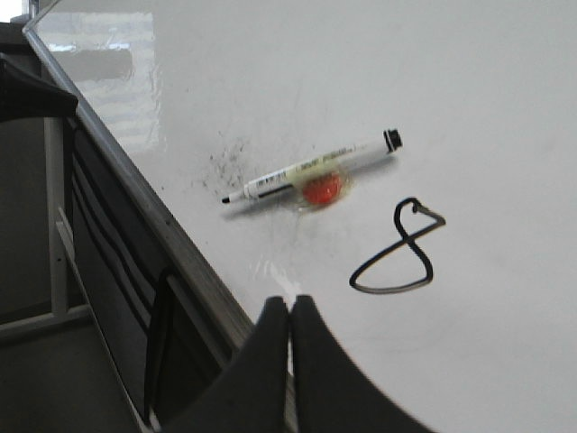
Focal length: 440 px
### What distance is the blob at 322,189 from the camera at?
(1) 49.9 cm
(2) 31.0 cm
(2)

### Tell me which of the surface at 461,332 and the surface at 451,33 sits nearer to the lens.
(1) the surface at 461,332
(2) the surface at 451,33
(1)

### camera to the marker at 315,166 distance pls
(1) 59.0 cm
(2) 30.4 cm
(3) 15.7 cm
(2)

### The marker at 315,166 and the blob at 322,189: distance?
1.8 cm.

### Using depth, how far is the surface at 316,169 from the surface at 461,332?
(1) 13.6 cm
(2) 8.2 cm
(1)

